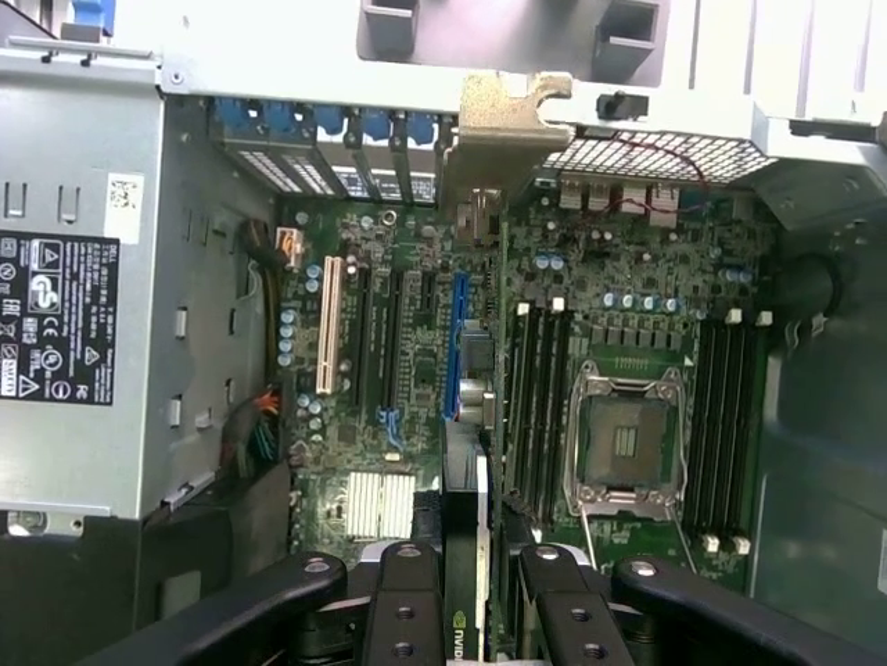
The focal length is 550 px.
is the CPU socket at column 624, row 465 thinner than 0.05 m across
Answer yes or no. Answer: No
